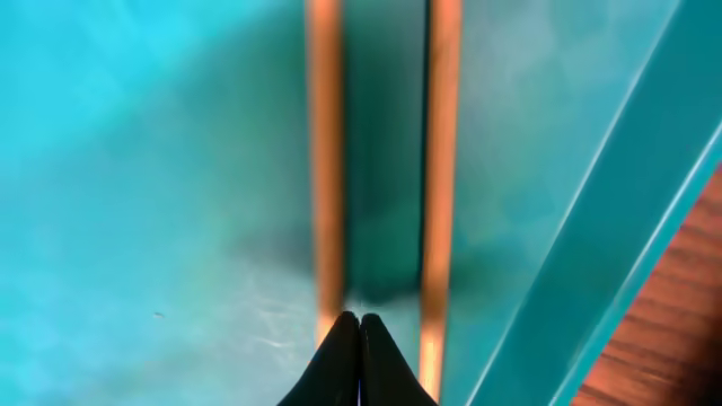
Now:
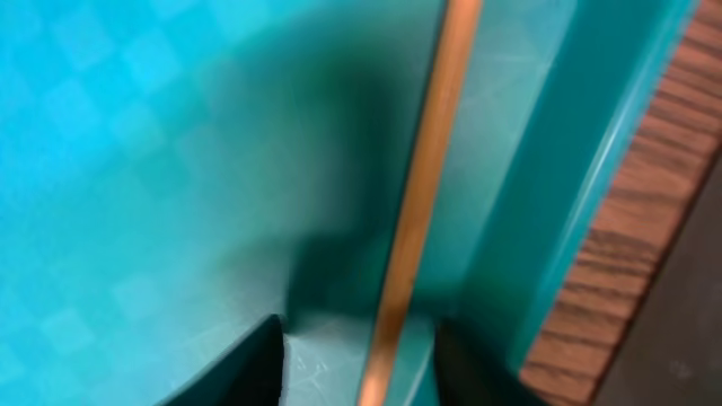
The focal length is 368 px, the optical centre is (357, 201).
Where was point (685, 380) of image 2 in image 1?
out of view
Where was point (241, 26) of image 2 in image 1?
out of view
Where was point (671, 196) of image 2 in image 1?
out of view
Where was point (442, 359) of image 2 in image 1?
on the gripper
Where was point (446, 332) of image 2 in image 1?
on the gripper
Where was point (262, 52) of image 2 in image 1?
out of view
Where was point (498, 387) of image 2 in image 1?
on the gripper
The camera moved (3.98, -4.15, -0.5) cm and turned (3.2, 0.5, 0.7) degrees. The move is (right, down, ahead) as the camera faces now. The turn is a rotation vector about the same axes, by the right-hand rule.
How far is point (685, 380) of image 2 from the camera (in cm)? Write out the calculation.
Same point in image 1: out of view, so can't triangulate
Depth ≈ 8.5 cm
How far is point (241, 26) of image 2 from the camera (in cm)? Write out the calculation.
Same point in image 1: out of view, so can't triangulate
Depth ≈ 9.0 cm
